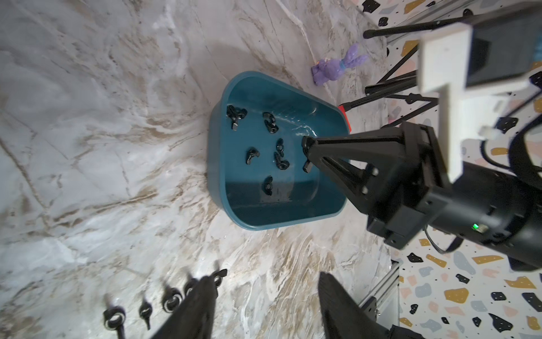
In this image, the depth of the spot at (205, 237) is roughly 23.7 cm.
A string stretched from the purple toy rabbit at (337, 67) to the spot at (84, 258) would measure 40.4 cm.
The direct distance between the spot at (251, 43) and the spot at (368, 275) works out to 58.6 cm.
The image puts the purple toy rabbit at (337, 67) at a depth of 32.5 cm.
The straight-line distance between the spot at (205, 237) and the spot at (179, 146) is 10.7 cm.
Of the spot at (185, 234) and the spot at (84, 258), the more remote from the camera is the spot at (185, 234).
